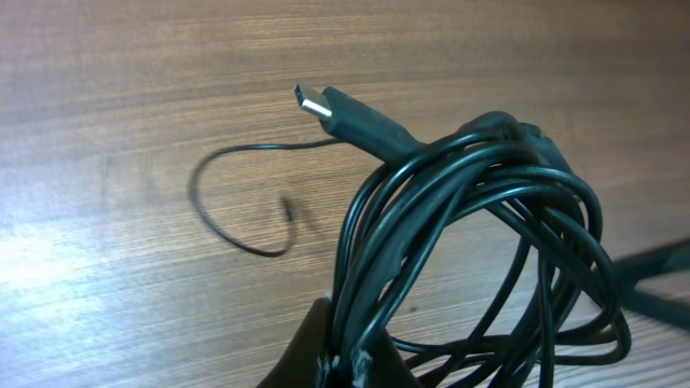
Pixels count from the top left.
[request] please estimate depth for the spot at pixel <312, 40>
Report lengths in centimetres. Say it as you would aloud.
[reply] Thirty-eight centimetres
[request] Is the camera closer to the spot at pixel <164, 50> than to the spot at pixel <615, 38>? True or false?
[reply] True
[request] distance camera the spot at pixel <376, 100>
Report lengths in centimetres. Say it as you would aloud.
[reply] Thirty-seven centimetres
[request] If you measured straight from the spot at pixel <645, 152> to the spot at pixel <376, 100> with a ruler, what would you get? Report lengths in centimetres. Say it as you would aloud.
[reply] Thirty-three centimetres
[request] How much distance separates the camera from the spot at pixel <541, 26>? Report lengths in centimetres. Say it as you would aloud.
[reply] Forty-five centimetres
